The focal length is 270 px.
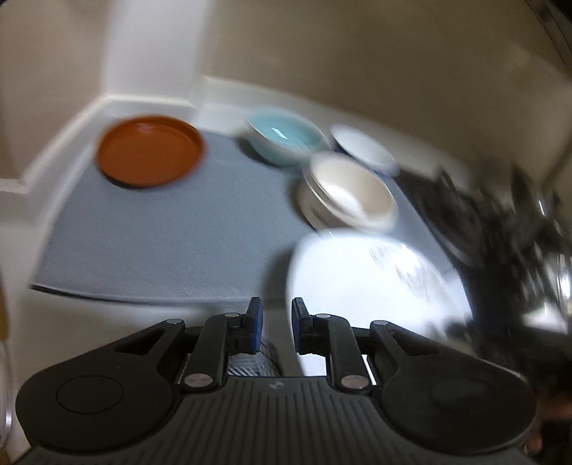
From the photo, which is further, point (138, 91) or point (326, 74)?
point (326, 74)

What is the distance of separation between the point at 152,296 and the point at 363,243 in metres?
0.218

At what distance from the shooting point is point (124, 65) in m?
0.282

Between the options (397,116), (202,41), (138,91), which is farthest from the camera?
(397,116)

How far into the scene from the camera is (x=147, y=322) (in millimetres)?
183

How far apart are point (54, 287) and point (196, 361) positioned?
0.619 ft

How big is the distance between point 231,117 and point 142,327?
0.411 meters

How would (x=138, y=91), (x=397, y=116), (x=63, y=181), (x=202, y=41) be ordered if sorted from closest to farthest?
(x=63, y=181) < (x=202, y=41) < (x=138, y=91) < (x=397, y=116)

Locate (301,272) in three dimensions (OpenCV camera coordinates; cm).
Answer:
(1.9, 2.7, 21.8)

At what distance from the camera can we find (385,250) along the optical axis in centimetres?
29.0

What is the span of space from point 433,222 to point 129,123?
525mm

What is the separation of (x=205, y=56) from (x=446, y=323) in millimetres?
555

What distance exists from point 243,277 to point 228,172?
155 millimetres

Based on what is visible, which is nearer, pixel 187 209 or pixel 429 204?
pixel 187 209

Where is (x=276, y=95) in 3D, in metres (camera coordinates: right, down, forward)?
(-0.003, -0.296, 0.489)

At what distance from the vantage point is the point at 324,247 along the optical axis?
0.824 feet

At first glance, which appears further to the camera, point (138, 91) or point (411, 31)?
point (411, 31)

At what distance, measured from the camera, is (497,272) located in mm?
416

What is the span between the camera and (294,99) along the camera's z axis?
50.1 cm

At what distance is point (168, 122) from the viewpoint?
33.8 centimetres

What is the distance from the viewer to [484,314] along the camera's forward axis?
0.316 m

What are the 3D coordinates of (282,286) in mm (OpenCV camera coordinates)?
(4, 44, 251)

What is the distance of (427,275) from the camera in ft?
0.931
